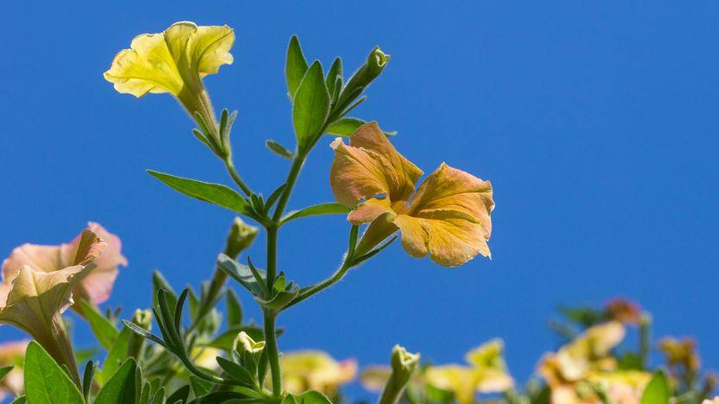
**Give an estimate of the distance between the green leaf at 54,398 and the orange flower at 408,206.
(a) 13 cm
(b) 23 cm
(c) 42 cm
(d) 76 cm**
a

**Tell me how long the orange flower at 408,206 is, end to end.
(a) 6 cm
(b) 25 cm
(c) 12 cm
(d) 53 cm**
a

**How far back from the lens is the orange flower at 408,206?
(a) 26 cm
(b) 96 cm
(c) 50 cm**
c

